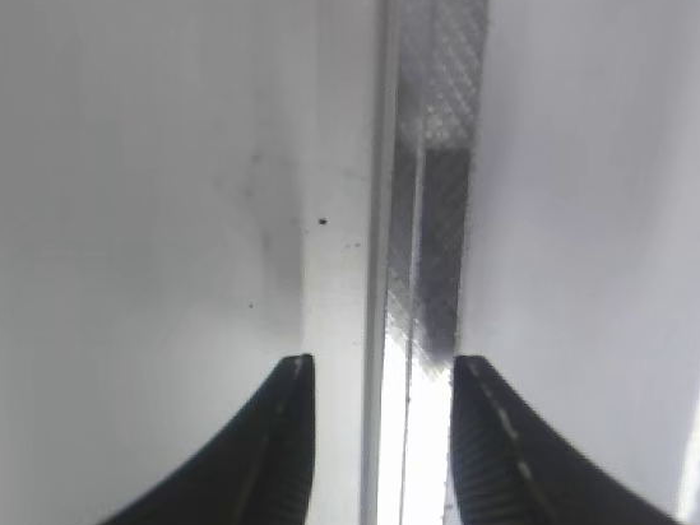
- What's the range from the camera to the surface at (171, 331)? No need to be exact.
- 14cm
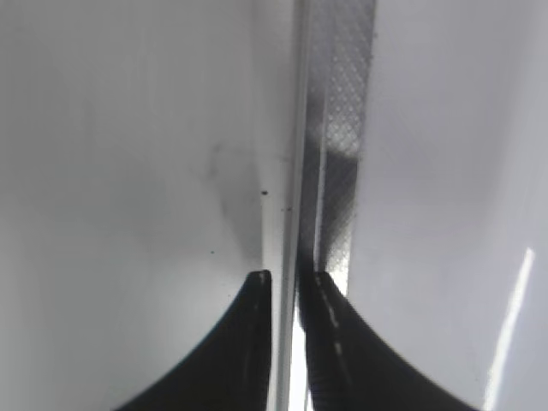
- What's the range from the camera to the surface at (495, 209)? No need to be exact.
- 12cm
